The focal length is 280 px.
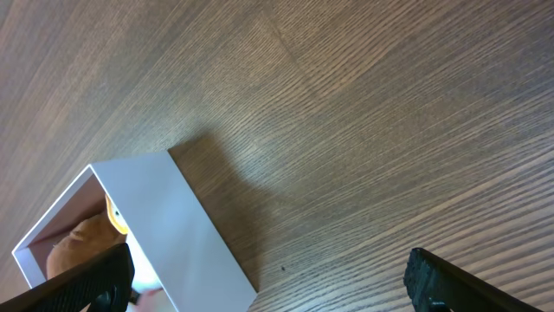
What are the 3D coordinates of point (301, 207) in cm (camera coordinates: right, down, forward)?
(2.6, 5.0, 26.7)

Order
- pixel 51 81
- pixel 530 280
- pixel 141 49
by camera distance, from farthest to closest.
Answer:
pixel 51 81 > pixel 141 49 > pixel 530 280

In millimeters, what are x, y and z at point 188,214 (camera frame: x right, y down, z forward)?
(-90, 62, 292)

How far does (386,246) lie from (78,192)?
0.960 feet

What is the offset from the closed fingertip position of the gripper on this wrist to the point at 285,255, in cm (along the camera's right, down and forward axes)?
(1.1, 6.6, 18.6)

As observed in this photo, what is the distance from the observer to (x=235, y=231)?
0.986 feet

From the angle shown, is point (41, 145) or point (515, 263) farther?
point (41, 145)

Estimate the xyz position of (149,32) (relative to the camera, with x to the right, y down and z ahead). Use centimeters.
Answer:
(-13.7, -13.4, 30.6)

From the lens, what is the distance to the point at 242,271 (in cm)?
30.4

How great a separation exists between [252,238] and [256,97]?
0.474ft

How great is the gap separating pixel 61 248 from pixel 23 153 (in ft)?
0.768

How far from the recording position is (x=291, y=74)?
25.2 cm

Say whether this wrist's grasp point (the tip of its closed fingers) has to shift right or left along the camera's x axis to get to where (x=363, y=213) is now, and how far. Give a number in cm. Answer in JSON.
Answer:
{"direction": "right", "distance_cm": 7.8}

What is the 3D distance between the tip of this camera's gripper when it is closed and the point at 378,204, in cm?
17.0

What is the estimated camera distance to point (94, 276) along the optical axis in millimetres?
72

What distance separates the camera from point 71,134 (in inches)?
15.06

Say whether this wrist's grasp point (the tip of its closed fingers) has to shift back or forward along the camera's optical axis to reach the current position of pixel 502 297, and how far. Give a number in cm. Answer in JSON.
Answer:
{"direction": "back", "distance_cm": 3.2}

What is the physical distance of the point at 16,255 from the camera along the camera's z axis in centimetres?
30.9

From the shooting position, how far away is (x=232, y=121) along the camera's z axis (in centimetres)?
28.2

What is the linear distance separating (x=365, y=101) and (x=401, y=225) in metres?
0.108

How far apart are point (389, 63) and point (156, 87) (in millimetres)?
242

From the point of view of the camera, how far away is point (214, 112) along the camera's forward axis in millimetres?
289

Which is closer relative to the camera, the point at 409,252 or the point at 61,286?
the point at 61,286

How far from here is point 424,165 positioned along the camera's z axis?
22.2 cm

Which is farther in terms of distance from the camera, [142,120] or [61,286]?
[142,120]

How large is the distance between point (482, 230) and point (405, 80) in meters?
0.130

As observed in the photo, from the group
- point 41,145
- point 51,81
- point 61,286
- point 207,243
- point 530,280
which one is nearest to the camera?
point 61,286
